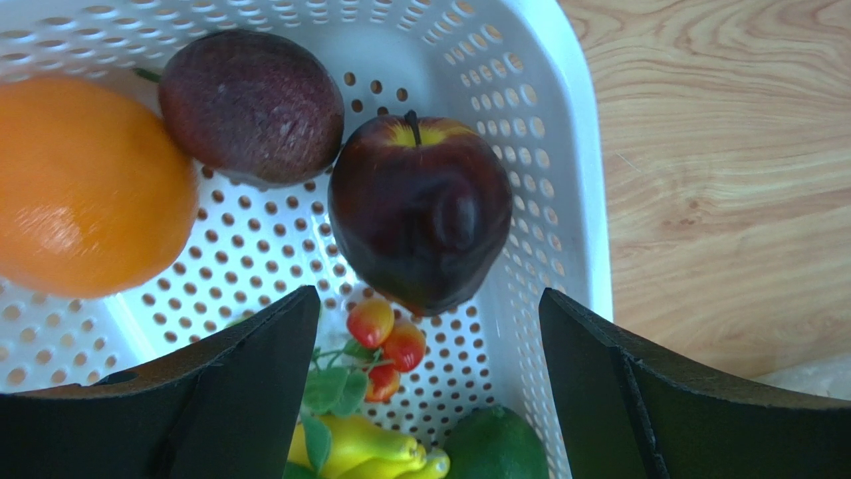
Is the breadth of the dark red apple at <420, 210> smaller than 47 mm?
no
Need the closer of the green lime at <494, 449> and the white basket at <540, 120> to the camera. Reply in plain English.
Comparing the green lime at <494, 449> and the white basket at <540, 120>, the smaller distance from the camera belongs to the white basket.
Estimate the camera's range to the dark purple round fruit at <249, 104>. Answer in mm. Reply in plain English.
The estimated depth of the dark purple round fruit at <249, 104> from the camera is 143 mm.
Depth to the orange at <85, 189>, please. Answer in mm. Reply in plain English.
Measured from the camera, the orange at <85, 189> is 136 mm away.
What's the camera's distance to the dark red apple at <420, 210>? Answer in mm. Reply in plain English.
From where the picture was taken, the dark red apple at <420, 210> is about 141 mm away.
